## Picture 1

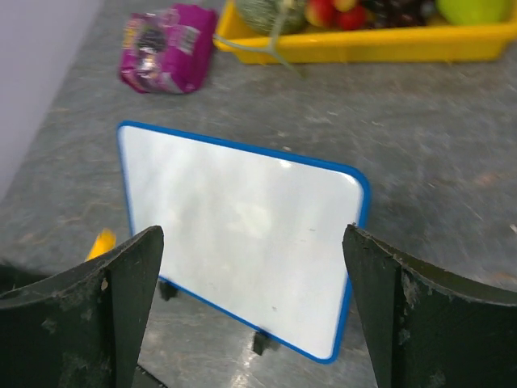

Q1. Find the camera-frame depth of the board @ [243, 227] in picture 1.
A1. 31.9 cm

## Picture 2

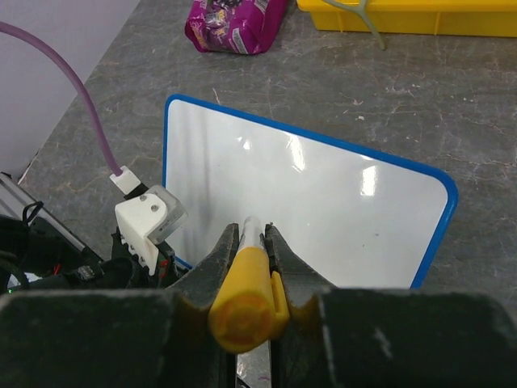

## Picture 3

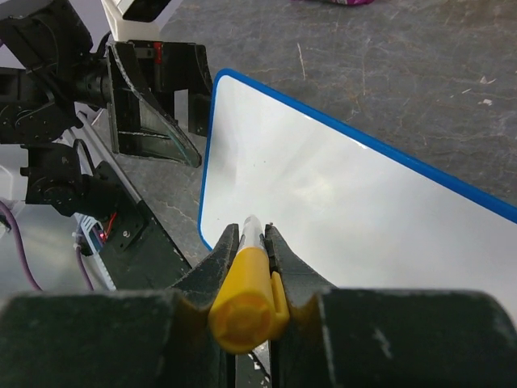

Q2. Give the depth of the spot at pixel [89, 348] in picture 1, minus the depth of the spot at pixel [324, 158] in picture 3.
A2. -14.1 cm

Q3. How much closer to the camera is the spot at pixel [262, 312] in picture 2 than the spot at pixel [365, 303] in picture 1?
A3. 5.4 cm

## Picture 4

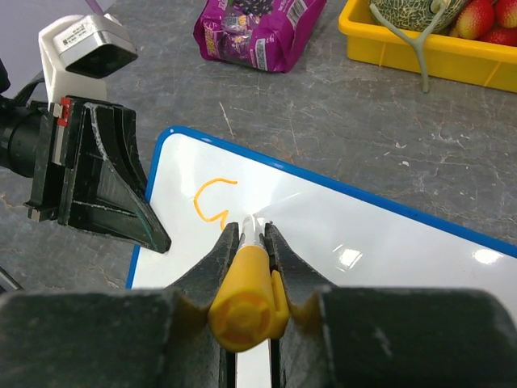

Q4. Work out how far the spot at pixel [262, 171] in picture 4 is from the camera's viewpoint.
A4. 22.2 cm

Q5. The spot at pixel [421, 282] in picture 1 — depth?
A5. 8.2 cm

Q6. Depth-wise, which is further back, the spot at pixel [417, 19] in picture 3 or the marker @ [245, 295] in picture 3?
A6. the spot at pixel [417, 19] in picture 3

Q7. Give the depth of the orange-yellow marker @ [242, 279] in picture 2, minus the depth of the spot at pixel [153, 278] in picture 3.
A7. -37.3 cm

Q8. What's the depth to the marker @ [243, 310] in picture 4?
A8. 6.7 cm

